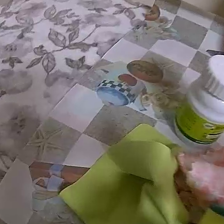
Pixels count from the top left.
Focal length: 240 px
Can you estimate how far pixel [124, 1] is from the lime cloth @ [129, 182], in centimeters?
Approximately 39.9 cm.
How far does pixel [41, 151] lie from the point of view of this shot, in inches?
About 9.6 in.
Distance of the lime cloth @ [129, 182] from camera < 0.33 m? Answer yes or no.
yes
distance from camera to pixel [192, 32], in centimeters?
It's about 41.0 cm away.
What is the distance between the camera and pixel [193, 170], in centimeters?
19.5 cm or so.
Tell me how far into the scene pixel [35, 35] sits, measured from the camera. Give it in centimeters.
Depth: 37.6 cm.
